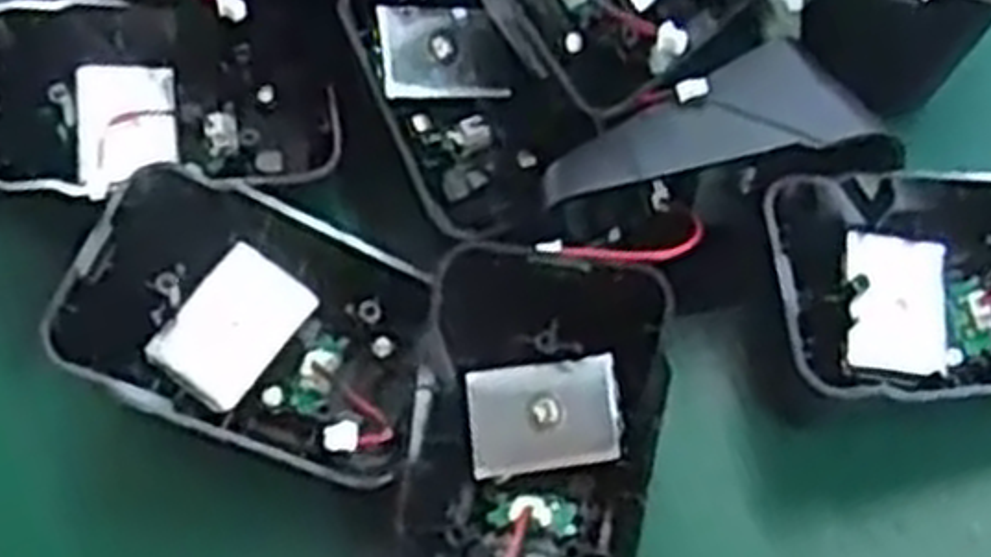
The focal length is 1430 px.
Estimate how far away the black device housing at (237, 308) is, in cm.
27.2
